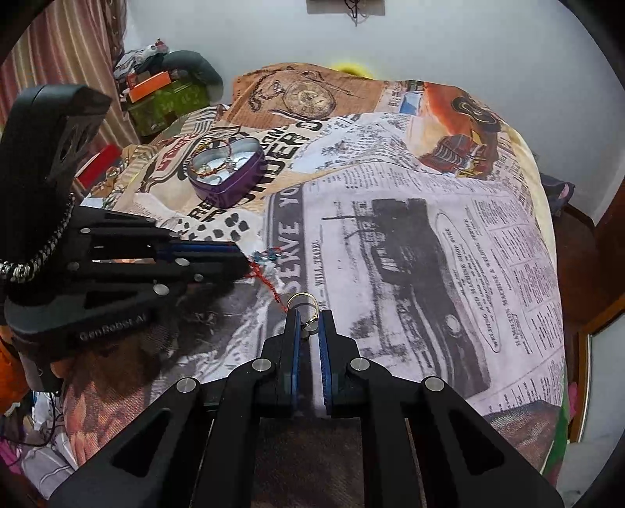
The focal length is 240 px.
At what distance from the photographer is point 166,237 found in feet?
0.453

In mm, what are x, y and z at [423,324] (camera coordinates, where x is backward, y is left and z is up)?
(-130, -72, -40)

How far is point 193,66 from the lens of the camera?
1.060 metres

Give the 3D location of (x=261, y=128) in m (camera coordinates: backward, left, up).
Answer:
(-0.484, 0.098, 0.294)

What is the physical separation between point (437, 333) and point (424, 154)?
0.893 ft

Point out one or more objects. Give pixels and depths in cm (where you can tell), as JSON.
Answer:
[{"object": "printed bedspread", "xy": [410, 242], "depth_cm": 17.6}, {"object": "small ring clasp", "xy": [303, 301]}]

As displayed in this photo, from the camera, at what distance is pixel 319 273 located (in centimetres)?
15.3

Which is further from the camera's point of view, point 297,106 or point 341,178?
point 297,106

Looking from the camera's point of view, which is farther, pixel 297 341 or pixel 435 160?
pixel 435 160

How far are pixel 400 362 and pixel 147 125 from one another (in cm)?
190.5

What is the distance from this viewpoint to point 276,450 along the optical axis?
2.98 inches

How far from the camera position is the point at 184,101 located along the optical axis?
4.031 ft

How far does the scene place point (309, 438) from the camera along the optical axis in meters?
0.080

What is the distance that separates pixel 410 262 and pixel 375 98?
0.595 meters

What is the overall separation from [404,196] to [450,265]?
7.4cm

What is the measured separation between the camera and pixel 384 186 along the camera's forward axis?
20.3cm

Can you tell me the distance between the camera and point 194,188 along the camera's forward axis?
0.267 m

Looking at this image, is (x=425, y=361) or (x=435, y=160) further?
(x=435, y=160)
